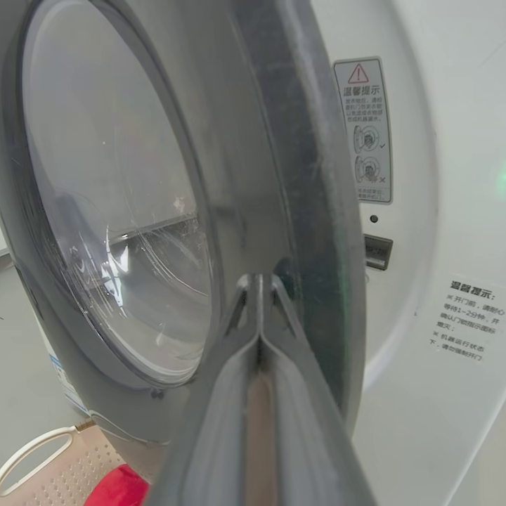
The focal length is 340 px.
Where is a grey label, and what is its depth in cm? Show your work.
Pixel: (357, 72)
Edge pixels: (356, 60), (379, 202)
Size in the image = sqrt((379 - 356)**2 + (202 - 60)**2) = 144 px
Physical size ~ 7.5 cm
Distance = focal length * physical size / size in the image = 340 * 7.5 / 144 = 17.7 cm
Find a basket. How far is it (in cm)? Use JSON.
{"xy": [64, 478], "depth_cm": 42.1}
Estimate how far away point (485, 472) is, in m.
0.518
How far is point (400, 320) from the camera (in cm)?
21.5
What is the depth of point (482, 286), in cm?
17.1
